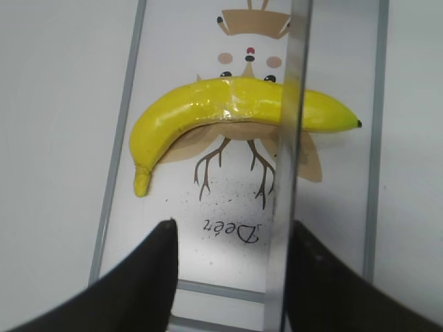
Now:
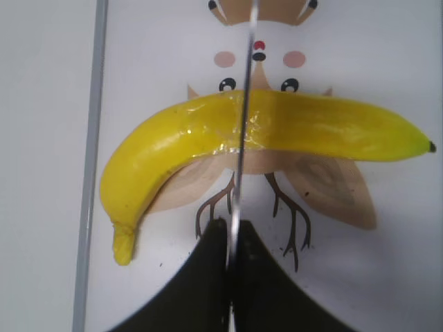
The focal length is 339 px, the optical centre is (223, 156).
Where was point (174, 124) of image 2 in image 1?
[187, 95]
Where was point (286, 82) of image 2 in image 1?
[267, 77]
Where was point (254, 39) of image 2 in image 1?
[247, 46]
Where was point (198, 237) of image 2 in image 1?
[195, 182]
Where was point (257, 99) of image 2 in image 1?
[245, 83]
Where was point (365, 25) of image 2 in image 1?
[324, 43]
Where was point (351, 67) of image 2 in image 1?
[313, 71]
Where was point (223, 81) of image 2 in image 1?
[223, 74]
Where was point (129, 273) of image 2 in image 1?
[143, 205]
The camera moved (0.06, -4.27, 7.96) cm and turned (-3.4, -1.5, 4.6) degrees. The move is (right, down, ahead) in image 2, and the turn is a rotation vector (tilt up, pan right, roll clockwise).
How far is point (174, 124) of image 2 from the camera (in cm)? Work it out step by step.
In image 1: (187, 95)
Lens distortion: small
Without the rotation = (187, 95) rotated by (3.4, 1.5, -4.6) degrees = (190, 77)
Disparity in y = 77 − 124 = -47 px
Pixels from centre = 77 − 156 = -79 px
Depth = (focal length × move down − pixels from centre × move ahead) / disparity = (339 × (-4.27) − (-79) × 7.96) / (-47) = (-1447.53 − (-628.84)) / (-47) = -818.69 / (-47) = 17.4 cm
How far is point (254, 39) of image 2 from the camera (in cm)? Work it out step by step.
In image 1: (247, 46)
Lens distortion: small
Without the rotation = (247, 46) rotated by (3.4, 1.5, -4.6) degrees = (247, 21)
Disparity in y = 21 − 39 = -18 px
Pixels from centre = 21 − 156 = -135 px
Depth = (focal length × move down − pixels from centre × move ahead) / disparity = (339 × (-4.27) − (-135) × 7.96) / (-18) = (-1447.53 − (-1074.6)) / (-18) = -372.93 / (-18) = 20.7 cm
